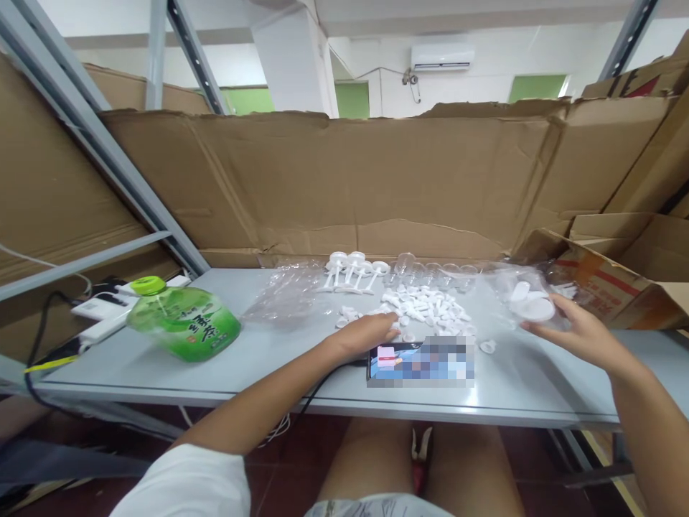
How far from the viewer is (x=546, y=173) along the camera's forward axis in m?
0.38

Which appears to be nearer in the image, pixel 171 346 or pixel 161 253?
pixel 171 346

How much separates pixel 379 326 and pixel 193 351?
30.2 cm

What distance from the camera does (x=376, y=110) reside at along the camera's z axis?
9.252 feet

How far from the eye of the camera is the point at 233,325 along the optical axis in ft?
1.52

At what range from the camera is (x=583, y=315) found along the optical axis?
0.756ft

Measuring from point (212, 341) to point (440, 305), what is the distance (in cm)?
42.2

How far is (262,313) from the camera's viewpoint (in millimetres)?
510

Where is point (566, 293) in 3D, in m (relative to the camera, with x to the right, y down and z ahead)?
(0.463, 0.096, 0.395)

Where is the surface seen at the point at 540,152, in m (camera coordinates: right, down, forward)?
(0.368, -0.264, 0.361)

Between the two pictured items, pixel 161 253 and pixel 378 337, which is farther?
pixel 161 253

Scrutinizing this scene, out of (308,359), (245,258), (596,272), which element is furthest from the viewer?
(245,258)

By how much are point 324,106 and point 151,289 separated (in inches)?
82.86

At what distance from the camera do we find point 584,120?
307 mm

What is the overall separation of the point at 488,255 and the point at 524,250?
8.4 cm

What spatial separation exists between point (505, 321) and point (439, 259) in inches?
9.73

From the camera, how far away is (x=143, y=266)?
73.3 cm

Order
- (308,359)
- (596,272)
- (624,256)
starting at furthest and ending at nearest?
(624,256) > (596,272) > (308,359)

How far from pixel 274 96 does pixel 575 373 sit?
250.2cm

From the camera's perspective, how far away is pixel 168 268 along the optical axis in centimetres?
77.0

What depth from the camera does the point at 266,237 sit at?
672 mm

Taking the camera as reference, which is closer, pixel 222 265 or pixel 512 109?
pixel 512 109

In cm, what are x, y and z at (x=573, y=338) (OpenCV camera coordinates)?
(27.7, 13.0, 22.9)
